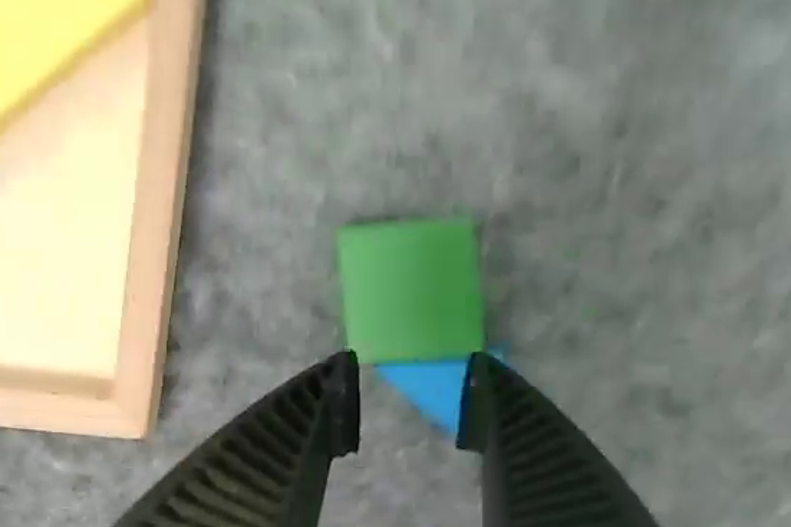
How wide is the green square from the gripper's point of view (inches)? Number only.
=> 1.4
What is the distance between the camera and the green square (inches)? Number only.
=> 6.6
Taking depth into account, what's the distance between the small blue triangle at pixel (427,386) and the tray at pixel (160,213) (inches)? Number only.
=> 3.2
